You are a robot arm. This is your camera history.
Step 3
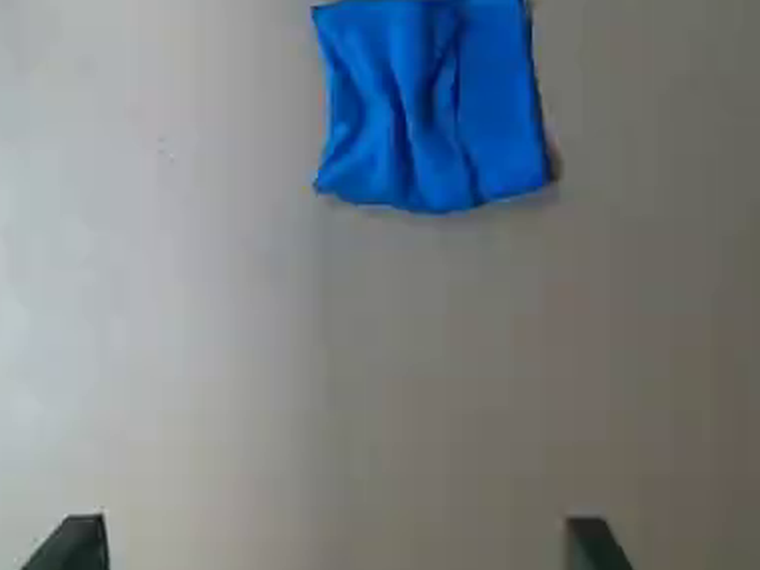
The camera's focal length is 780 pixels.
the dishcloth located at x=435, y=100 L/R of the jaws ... right
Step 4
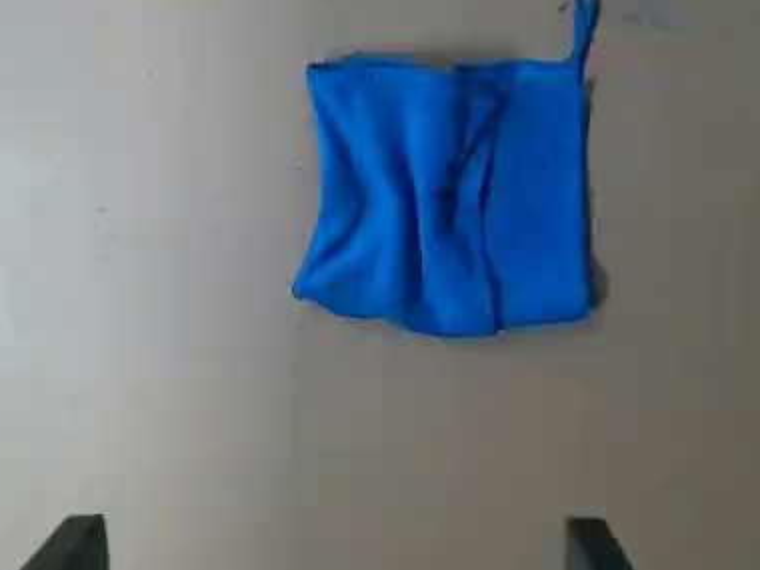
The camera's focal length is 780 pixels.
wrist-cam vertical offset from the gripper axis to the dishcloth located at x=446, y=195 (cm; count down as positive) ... -5.5
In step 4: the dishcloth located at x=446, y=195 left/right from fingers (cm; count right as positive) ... 4.0
